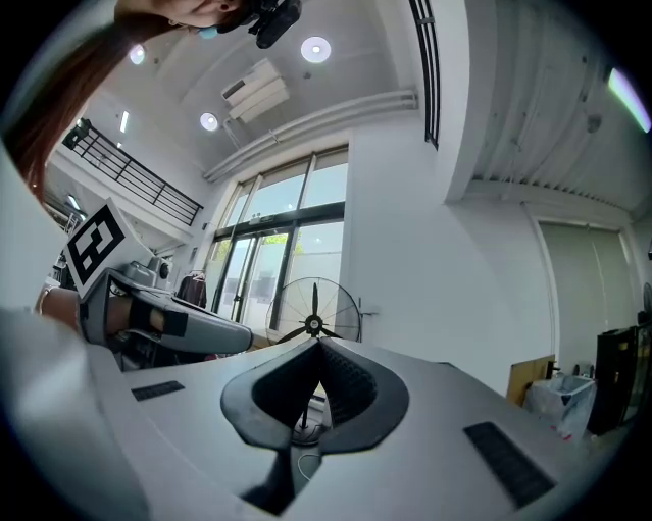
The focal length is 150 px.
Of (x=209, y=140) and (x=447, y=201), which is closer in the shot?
(x=447, y=201)

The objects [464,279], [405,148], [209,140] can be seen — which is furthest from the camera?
[209,140]

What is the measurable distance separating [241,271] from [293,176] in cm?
222.9

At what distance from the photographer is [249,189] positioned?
3612 mm

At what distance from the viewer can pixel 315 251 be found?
2.168 m

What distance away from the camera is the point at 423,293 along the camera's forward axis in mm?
1206

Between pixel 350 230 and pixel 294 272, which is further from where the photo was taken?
pixel 294 272

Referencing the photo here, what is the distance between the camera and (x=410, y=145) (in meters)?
1.811

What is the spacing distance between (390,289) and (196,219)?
506.4 cm

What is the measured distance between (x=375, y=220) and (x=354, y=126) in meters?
2.385

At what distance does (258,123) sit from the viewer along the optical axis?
2.739 meters

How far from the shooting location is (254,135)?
3.001 meters

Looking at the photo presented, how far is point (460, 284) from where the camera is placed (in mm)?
1101

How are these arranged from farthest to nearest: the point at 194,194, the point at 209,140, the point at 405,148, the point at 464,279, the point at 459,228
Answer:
the point at 194,194 → the point at 209,140 → the point at 405,148 → the point at 459,228 → the point at 464,279

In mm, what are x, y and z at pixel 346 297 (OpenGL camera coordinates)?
(180, -325, -1330)

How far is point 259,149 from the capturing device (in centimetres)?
298.0

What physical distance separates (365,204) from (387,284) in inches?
38.36

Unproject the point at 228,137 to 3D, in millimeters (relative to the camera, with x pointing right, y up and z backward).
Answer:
(-2493, 3165, -2897)

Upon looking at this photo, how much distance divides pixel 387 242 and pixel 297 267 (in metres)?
1.279

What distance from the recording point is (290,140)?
285.7 centimetres

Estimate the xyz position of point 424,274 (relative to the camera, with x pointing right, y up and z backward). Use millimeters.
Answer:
(895, -129, -1255)

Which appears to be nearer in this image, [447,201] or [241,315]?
[447,201]

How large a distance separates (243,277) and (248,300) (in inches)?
16.55
